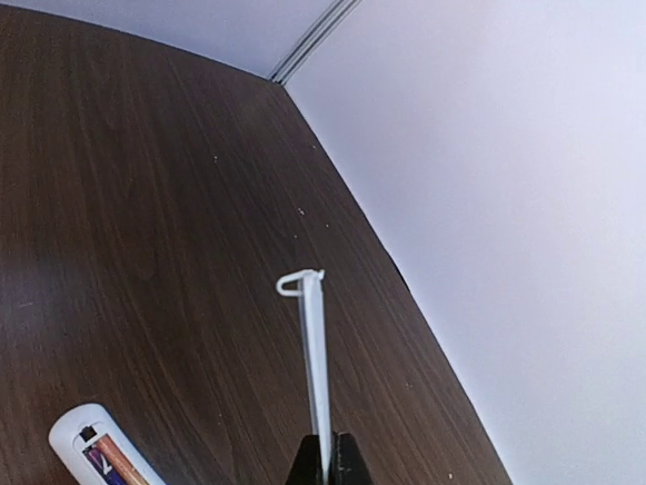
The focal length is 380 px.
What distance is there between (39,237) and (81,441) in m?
0.16

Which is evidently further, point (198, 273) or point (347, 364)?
point (347, 364)

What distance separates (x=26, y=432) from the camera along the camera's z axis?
0.16 m

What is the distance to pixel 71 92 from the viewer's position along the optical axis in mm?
339

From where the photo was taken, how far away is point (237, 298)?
0.35m

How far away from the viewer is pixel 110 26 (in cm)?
47.0

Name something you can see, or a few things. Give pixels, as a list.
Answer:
- thin white cover [314,363]

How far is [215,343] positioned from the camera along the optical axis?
12.07 inches

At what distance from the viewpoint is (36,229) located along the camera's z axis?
23.9 cm

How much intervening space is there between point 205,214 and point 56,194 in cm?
16.1

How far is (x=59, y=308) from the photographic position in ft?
0.73

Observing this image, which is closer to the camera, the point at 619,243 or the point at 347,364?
the point at 347,364

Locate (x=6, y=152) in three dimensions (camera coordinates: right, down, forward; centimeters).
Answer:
(-28.1, -8.1, 24.6)

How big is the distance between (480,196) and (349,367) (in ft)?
1.17

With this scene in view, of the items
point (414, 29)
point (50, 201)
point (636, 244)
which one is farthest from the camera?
point (414, 29)

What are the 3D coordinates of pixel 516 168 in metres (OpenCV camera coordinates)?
(0.308, -0.119, 0.541)

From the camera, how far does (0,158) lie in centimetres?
24.0

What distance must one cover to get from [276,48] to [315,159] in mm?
300
